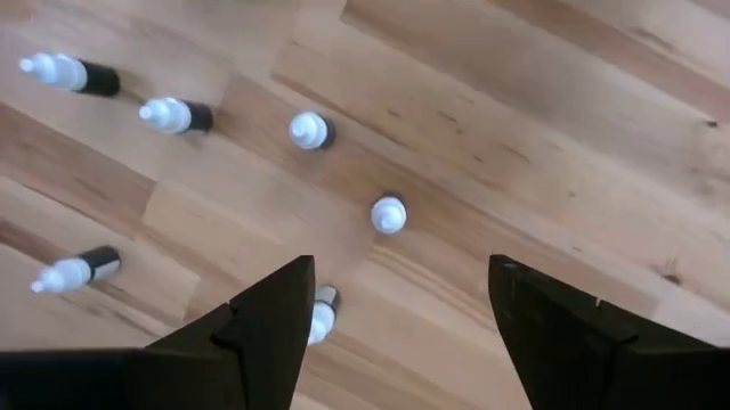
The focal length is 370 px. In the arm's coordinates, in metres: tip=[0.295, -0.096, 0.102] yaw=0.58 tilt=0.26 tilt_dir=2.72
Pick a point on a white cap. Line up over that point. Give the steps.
White cap: at (389, 208)
Where the gripper would land: (415, 214)
Error right in the image ~ -0.012 m
Error up in the image ~ 0.007 m
Image right, in the arm's axes = (cos(yaw), sin(yaw)) = (cos(0.58), sin(0.58)) = (0.836, 0.548)
Image up, in the arm's axes = (-sin(yaw), cos(yaw)) = (-0.548, 0.836)
Move = error right * image right + error up * image up = -0.012 * (0.836, 0.548) + 0.007 * (-0.548, 0.836) = (-0.014, -0.001) m
Target = tip + move = (0.295, -0.096) + (-0.014, -0.001) = (0.281, -0.097) m
Distance to move = sqrt((-0.014)**2 + (-0.001)**2) = 0.014 m
Lined up before the move (within 0.02 m)? 0.014 < 0.02, so yes
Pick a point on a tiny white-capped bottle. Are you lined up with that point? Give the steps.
Tiny white-capped bottle: at (176, 115)
Where the gripper would land: (415, 214)
Error right in the image ~ -0.121 m
Error up in the image ~ 0.053 m
Image right, in the arm's axes = (cos(yaw), sin(yaw)) = (cos(0.58), sin(0.58)) = (0.836, 0.548)
Image up, in the arm's axes = (-sin(yaw), cos(yaw)) = (-0.548, 0.836)
Move = error right * image right + error up * image up = -0.121 * (0.836, 0.548) + 0.053 * (-0.548, 0.836) = (-0.130, -0.022) m
Target = tip + move = (0.295, -0.096) + (-0.130, -0.022) = (0.165, -0.118) m
Distance to move = sqrt((-0.130)**2 + (-0.022)**2) = 0.132 m
Lined up (within 0.02 m)? 0.132 >= 0.02, so no
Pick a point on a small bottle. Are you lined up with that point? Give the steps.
Small bottle: at (80, 269)
Where the gripper would land: (415, 214)
Error right in the image ~ -0.190 m
Error up in the image ~ -0.032 m
Image right, in the arm's axes = (cos(yaw), sin(yaw)) = (cos(0.58), sin(0.58)) = (0.836, 0.548)
Image up, in the arm's axes = (-sin(yaw), cos(yaw)) = (-0.548, 0.836)
Move = error right * image right + error up * image up = -0.190 * (0.836, 0.548) + (-0.032) * (-0.548, 0.836) = (-0.141, -0.131) m
Target = tip + move = (0.295, -0.096) + (-0.141, -0.131) = (0.154, -0.227) m
Distance to move = sqrt((-0.141)**2 + (-0.131)**2) = 0.192 m
Lined up (within 0.02 m)? 0.192 >= 0.02, so no
